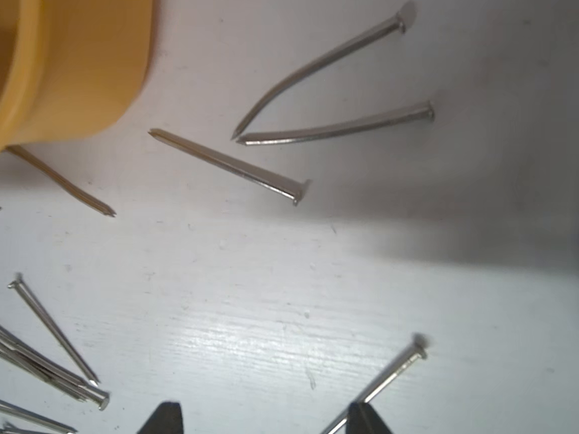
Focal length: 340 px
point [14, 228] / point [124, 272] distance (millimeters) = 76
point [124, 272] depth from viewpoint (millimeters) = 170
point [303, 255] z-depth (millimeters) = 147
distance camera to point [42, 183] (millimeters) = 171
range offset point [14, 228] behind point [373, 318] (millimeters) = 36
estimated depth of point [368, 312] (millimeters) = 146
